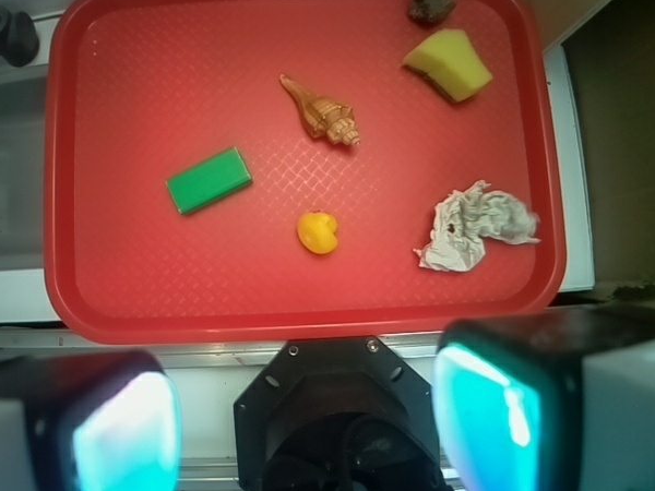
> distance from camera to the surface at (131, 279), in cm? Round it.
27cm
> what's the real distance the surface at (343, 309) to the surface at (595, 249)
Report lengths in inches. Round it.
9in
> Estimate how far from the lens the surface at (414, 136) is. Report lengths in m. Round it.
0.30m
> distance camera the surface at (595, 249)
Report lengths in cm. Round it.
31cm
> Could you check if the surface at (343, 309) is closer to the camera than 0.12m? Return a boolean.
False
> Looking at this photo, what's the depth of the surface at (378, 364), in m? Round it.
0.26m
